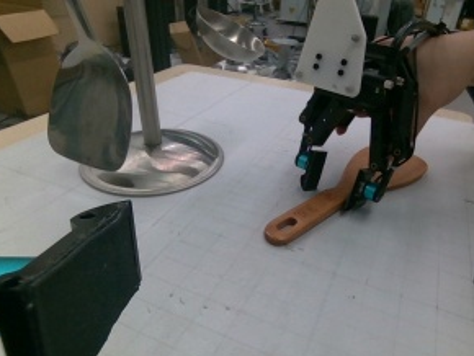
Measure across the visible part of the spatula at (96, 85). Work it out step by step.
Actual span ~ 6.1 cm
Opposite edges: (55, 80), (128, 90)
Span in the image = sqrt((128 - 55)**2 + (90 - 80)**2) = 74 px
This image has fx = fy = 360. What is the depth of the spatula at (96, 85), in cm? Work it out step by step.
Depth = focal length * actual span / span in the image = 360 * 6.1 / 74 = 29.7 cm
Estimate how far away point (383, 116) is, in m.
0.28
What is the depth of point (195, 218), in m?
0.31
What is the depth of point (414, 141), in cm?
29.6
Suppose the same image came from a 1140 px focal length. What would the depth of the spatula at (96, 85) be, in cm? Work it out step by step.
Depth = focal length * actual span / span in the image = 1140 * 6.1 / 74 = 94.0 cm
